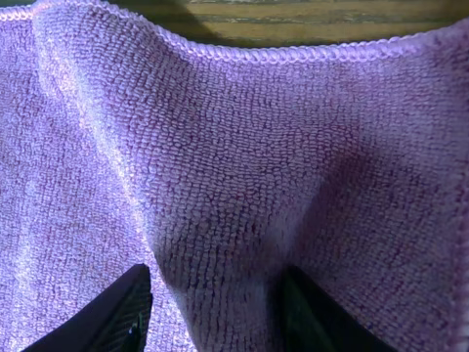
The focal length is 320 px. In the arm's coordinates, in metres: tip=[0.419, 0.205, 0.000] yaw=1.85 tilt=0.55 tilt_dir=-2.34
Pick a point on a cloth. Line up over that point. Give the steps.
Cloth: pixel (121, 146)
Where the gripper would land: (214, 291)
Offset right in the image ≈ -0.028 m
Offset up in the image ≈ 0.043 m
Image right, in the arm's axes = (cos(yaw), sin(yaw)) = (cos(1.85), sin(1.85)) = (-0.276, 0.961)
Image up, in the arm's axes = (-sin(yaw), cos(yaw)) = (-0.961, -0.276)
Move = offset right · image right + offset up · image up = -0.028 · (-0.276, 0.961) + 0.043 · (-0.961, -0.276) = (-0.034, -0.039) m
Goal = tip + move = (0.419, 0.205) + (-0.034, -0.039) = (0.385, 0.166) m
Distance to move = √((-0.034)² + (-0.039)²) = 0.052 m
Lined up already (within 0.02 m)? 0.052 ≥ 0.02, so no
